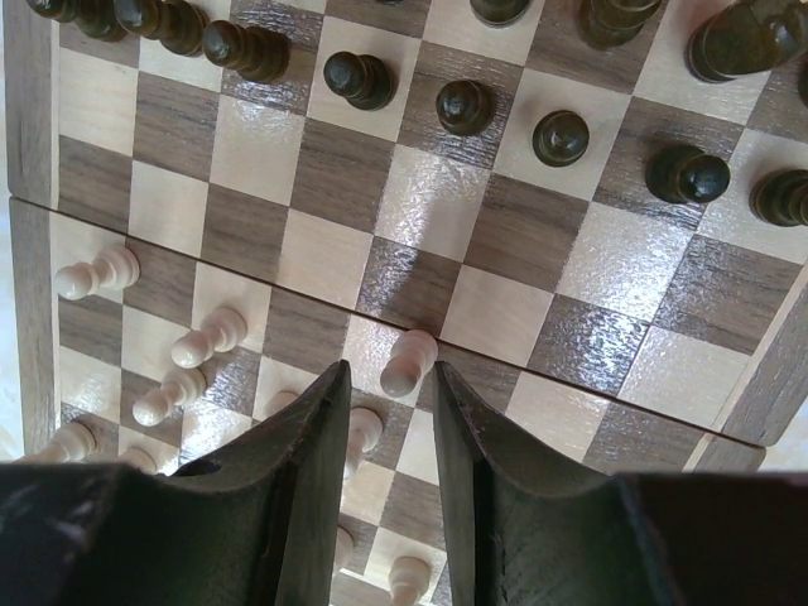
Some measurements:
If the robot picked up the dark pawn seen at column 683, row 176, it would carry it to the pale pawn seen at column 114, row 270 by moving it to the left in the frame.
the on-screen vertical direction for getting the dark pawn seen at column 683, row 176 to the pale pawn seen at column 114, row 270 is down
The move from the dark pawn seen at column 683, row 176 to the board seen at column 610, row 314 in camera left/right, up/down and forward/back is 0 cm to the left, 3 cm down and 4 cm forward.
